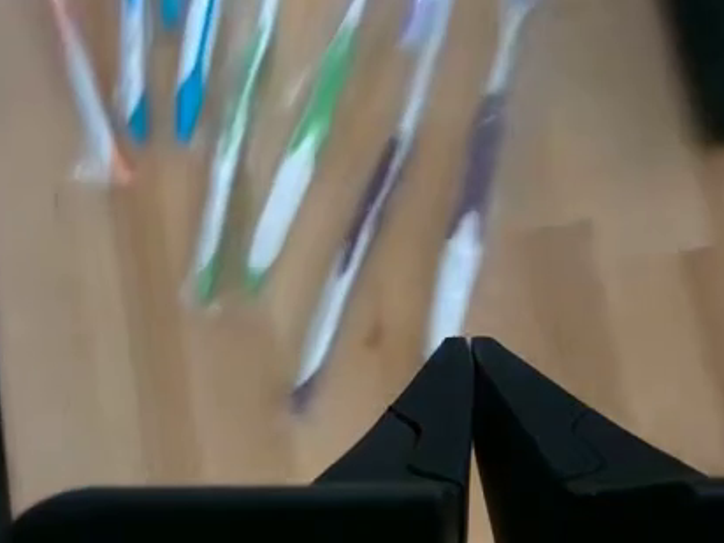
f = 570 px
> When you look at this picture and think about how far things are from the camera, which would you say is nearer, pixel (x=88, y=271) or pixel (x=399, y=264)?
pixel (x=399, y=264)
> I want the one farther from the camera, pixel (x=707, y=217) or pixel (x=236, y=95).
pixel (x=236, y=95)
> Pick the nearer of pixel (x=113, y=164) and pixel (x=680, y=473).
pixel (x=680, y=473)
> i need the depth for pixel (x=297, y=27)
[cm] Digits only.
25.1
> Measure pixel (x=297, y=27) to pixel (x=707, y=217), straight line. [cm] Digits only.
18.5
